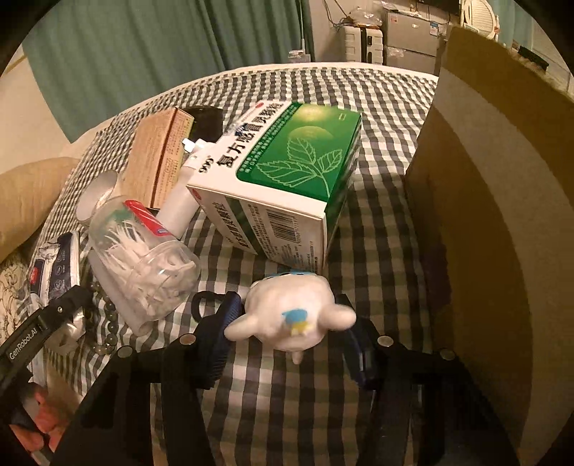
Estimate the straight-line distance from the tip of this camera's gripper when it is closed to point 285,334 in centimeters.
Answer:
4.5

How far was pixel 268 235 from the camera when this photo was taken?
0.396ft

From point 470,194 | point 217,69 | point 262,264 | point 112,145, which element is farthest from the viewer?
point 217,69

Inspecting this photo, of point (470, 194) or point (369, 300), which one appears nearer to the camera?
point (470, 194)

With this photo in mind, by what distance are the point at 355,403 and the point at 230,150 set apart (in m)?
0.169

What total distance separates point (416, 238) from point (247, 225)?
0.415 feet

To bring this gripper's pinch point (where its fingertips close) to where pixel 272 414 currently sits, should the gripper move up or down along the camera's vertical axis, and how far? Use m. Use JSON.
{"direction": "down", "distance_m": 0.073}

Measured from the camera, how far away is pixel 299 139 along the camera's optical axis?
110 mm

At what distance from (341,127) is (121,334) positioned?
0.793 feet

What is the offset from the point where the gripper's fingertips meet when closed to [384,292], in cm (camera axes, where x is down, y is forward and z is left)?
(-0.1, 0.9, -6.5)

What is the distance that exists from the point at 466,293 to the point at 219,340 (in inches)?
4.49

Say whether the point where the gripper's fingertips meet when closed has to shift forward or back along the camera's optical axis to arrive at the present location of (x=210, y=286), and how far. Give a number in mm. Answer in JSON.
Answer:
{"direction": "forward", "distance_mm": 31}

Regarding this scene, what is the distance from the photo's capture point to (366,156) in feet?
0.670

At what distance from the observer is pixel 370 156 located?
203 mm

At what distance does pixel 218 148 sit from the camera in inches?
4.54

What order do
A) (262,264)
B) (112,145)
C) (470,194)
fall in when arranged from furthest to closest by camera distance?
(112,145) > (262,264) > (470,194)

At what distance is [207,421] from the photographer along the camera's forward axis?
0.100 m

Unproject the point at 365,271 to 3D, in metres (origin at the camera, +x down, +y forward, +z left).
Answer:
(0.022, 0.149, -0.056)

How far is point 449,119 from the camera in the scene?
0.088 metres

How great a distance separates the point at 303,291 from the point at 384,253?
88 millimetres

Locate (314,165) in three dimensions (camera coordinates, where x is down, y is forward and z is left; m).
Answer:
(-0.036, 0.101, -0.013)

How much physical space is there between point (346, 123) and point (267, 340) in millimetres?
123

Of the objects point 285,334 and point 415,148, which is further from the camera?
point 415,148

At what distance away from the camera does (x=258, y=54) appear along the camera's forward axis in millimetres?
1443

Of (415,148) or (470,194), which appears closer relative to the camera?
(470,194)

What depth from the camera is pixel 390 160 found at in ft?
0.647

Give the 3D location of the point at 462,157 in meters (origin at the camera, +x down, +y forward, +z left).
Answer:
(-0.043, 0.082, -0.091)
